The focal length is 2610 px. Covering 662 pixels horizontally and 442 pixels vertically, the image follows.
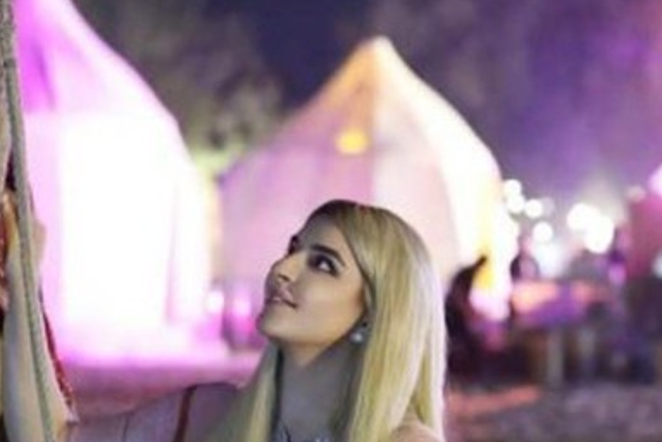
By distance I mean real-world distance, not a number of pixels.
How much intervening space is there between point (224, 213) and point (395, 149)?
3.60 meters

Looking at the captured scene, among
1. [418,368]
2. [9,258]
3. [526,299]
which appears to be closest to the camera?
[418,368]

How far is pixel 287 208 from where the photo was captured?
38940mm

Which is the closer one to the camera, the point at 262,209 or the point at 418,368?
the point at 418,368

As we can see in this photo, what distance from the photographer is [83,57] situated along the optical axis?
33.0m

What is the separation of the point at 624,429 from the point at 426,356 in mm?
16700

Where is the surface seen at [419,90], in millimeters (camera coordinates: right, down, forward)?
(1337, -1960, 39381)

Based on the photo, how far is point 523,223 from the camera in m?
67.2

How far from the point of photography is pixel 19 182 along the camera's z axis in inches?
165

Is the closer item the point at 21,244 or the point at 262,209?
the point at 21,244

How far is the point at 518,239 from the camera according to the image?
38688 millimetres

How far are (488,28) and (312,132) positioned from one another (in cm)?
2823

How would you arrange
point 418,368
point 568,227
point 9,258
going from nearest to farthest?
point 418,368 < point 9,258 < point 568,227

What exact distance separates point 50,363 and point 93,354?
27495 millimetres

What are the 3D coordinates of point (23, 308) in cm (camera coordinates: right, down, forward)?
(-50, 14, 421)

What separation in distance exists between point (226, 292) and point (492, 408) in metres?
14.6

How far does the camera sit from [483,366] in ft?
85.4

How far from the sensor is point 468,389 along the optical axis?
25.6m

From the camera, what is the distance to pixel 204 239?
1448 inches

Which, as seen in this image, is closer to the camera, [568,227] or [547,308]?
[547,308]

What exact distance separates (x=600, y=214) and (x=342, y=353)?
61349 millimetres

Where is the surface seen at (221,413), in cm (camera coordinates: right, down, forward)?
(-17, 30, 401)

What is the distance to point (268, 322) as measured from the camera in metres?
3.81
